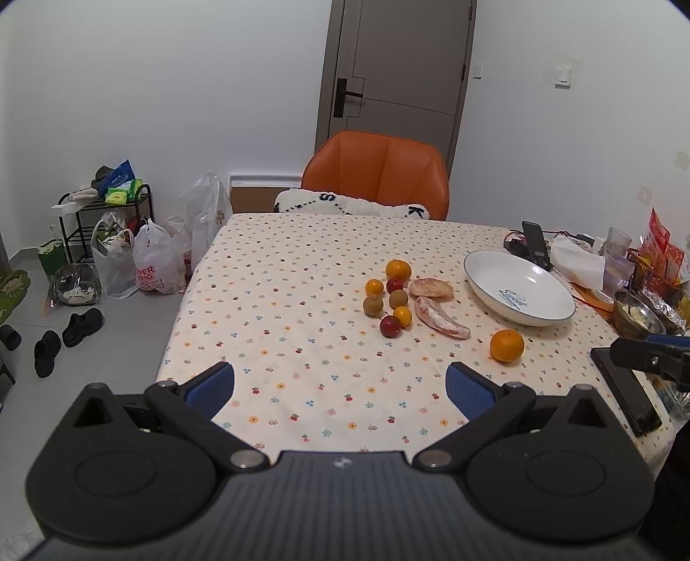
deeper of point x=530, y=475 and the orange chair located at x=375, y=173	The orange chair located at x=375, y=173
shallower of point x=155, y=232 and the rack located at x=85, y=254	Point x=155, y=232
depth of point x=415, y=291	0.435 metres
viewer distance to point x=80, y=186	1.476 metres
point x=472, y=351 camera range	0.366 metres
